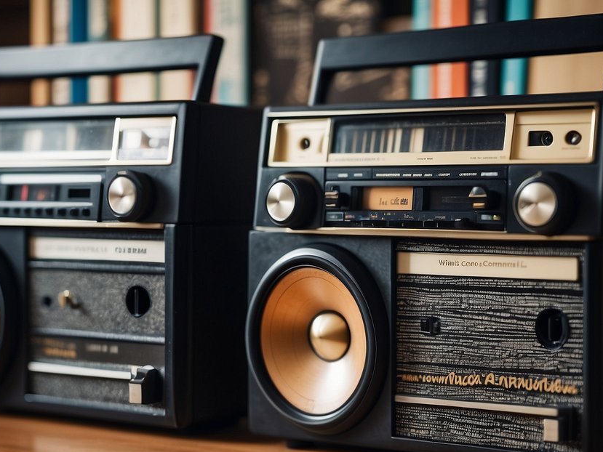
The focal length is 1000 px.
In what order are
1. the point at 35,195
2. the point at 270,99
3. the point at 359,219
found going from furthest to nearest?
the point at 270,99 > the point at 35,195 > the point at 359,219

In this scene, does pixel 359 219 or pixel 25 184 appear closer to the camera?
pixel 359 219

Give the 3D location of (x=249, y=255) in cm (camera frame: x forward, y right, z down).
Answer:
(100, -5, 3)

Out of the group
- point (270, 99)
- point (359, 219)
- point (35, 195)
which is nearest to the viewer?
point (359, 219)

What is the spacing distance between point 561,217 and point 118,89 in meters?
0.75

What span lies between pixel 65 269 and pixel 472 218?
0.46 meters

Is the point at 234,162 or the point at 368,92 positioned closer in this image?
the point at 234,162

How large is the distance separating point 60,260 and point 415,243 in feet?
1.33

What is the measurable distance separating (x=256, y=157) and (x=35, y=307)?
294 millimetres

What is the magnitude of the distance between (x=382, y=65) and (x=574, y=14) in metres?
0.27

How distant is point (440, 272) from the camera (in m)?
0.90

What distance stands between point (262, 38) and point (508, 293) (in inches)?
23.4

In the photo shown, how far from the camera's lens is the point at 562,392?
84 centimetres

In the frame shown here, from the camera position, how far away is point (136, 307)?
1037 mm

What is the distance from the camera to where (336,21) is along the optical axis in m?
1.27

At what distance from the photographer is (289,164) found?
0.97 metres

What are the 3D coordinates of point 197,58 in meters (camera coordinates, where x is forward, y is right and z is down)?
(1.08, -0.11, -0.18)

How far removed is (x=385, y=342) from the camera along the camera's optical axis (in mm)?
910

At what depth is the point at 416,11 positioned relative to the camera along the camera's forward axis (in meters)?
1.20

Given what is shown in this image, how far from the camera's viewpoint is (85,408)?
3.48 feet

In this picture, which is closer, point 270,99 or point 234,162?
point 234,162

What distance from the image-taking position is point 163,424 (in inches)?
39.9

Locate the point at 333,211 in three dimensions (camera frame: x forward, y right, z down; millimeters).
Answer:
(940, 30, -14)
